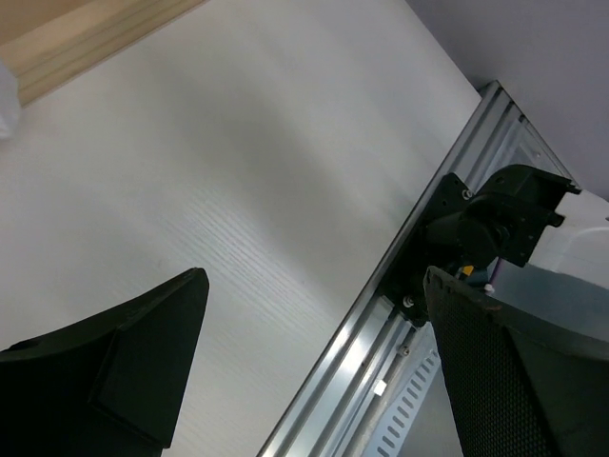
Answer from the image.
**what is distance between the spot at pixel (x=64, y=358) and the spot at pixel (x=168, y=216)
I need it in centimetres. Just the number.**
26.4

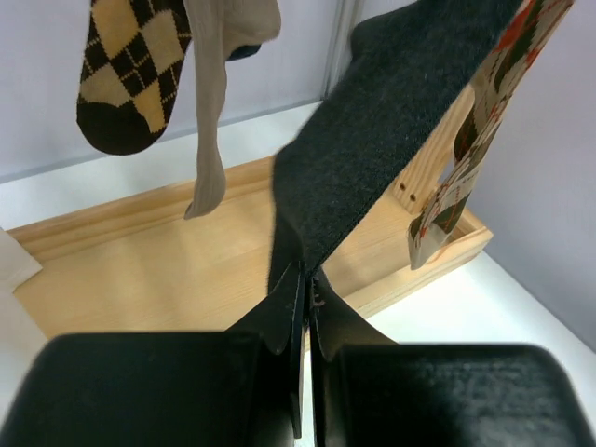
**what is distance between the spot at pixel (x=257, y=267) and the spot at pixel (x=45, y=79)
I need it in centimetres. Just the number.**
35.1

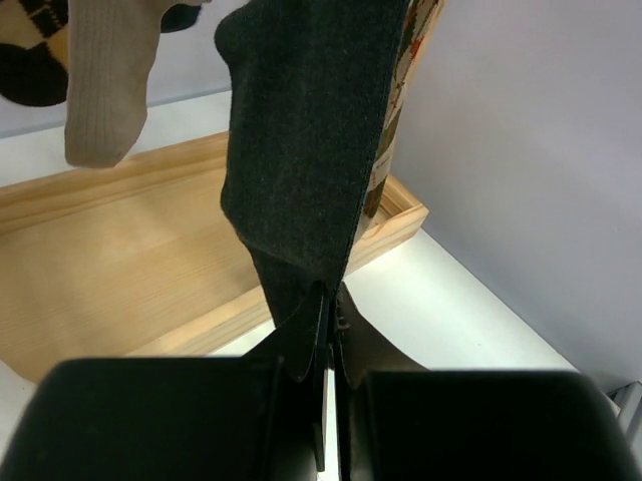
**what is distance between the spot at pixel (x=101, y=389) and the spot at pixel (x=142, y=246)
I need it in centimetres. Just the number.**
43.0

